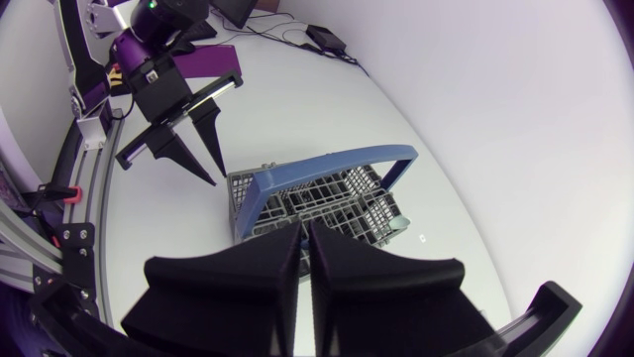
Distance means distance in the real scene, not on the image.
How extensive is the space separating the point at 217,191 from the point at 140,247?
0.558ft

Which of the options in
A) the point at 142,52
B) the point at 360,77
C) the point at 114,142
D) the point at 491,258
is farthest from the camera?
the point at 360,77

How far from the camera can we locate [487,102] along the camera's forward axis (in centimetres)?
48.2

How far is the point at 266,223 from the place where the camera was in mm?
239

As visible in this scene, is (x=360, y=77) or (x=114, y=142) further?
(x=360, y=77)

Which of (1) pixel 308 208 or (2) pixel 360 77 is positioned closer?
(1) pixel 308 208

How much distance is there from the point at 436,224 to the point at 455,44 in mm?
564

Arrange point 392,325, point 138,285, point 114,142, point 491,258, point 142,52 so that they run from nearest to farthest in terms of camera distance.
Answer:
point 392,325
point 142,52
point 138,285
point 114,142
point 491,258

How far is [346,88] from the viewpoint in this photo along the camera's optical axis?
0.765 metres

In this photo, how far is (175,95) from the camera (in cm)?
17.8

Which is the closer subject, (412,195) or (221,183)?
(221,183)

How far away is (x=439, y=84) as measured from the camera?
0.628m

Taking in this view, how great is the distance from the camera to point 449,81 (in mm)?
591

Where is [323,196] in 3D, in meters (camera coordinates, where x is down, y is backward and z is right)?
(0.038, -0.288, 0.020)

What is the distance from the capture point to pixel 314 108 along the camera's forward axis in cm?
61.9

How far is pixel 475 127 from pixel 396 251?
45.4 cm

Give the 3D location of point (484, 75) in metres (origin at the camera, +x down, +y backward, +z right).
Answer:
(-0.269, -0.470, 0.520)

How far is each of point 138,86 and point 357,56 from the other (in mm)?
1016

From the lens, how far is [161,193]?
1.085 feet

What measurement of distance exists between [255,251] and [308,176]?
0.118m

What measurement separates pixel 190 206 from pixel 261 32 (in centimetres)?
90.5

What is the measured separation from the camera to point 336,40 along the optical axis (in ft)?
3.162

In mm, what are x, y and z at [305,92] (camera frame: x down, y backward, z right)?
(-226, -659, -7)
